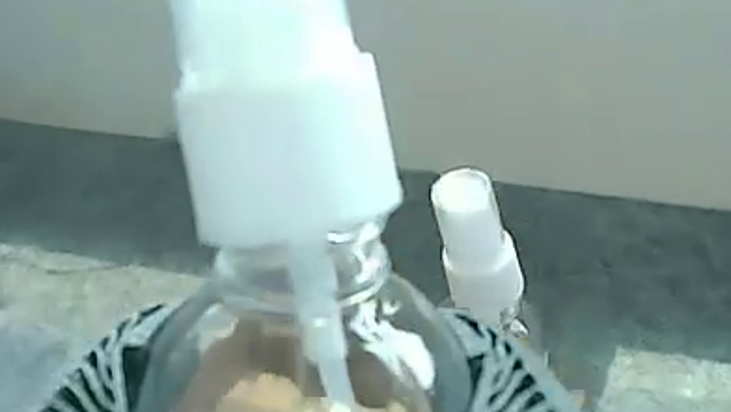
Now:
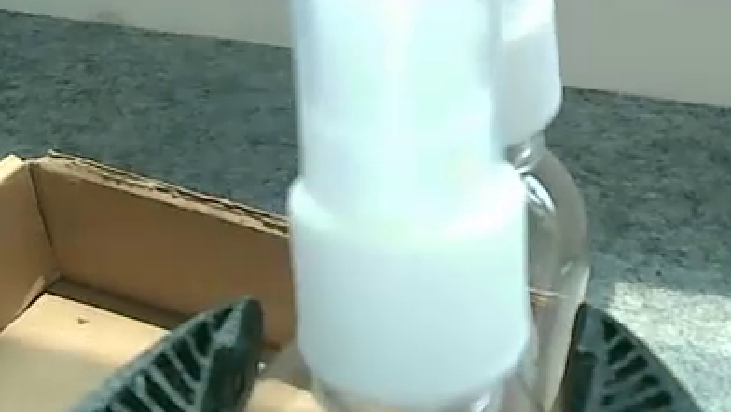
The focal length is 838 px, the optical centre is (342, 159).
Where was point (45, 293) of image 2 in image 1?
hidden
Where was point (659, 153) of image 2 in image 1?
[655, 249]
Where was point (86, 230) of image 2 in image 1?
hidden
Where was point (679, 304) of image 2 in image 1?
[655, 362]
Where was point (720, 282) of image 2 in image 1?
[686, 345]
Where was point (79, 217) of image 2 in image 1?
hidden
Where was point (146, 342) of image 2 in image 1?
hidden
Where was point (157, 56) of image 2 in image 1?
hidden
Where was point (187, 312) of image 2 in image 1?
hidden
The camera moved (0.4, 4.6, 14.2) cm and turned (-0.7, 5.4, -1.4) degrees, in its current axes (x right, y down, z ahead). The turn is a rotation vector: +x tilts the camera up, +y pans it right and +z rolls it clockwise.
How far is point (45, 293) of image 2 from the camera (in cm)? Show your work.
In image 1: hidden, so can't triangulate
Estimated depth ≈ 23.1 cm
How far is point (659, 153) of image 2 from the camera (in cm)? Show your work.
In image 1: (655, 249)
Lens distortion: small
With the camera's turn undone = (655, 249) rotated by (0.7, -5.4, 1.4) degrees = (565, 243)
Disparity in x = 565 - 659 = -94 px
Pixels from centre = 565 - 342 = 223 px
Depth = (focal length · move right - pixels from centre · move ahead) / disparity = (838 · 0.4 - 223 · 14.2) / (-94) = (335.2 - 3166.6) / (-94) = -2831.4 / (-94) = 30.1 cm
